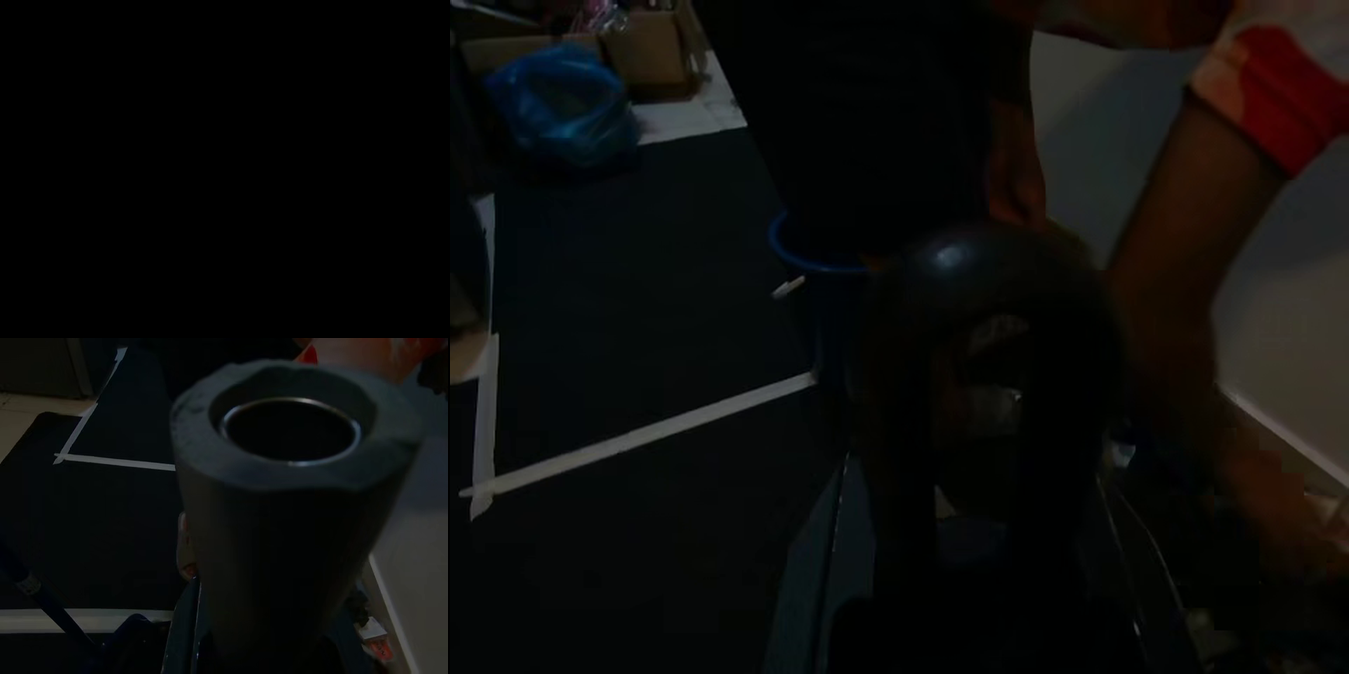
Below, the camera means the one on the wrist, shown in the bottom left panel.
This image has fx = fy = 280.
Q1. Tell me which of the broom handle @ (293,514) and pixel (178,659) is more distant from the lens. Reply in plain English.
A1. Pixel (178,659) sits farther back.

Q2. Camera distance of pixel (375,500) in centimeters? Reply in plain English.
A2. Looks like 4.3 centimeters.

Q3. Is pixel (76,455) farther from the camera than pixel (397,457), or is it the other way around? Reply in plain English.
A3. Probably pixel (76,455).

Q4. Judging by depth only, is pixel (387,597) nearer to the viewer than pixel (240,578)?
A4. No.

